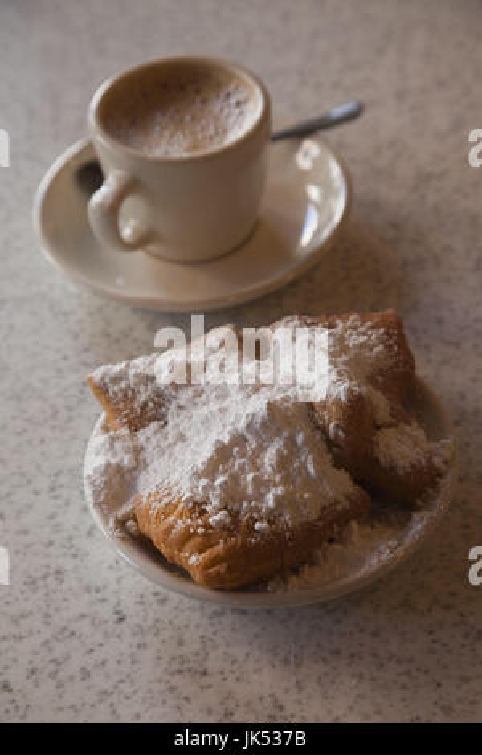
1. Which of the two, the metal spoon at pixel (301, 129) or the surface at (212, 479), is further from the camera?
The metal spoon at pixel (301, 129)
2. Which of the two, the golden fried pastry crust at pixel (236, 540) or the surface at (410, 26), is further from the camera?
The surface at (410, 26)
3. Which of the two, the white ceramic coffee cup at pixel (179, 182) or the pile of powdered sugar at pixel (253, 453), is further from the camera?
The white ceramic coffee cup
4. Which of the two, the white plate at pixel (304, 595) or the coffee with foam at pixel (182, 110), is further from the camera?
The coffee with foam
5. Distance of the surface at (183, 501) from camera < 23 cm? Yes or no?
No
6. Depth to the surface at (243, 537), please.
Approximately 43.9 cm
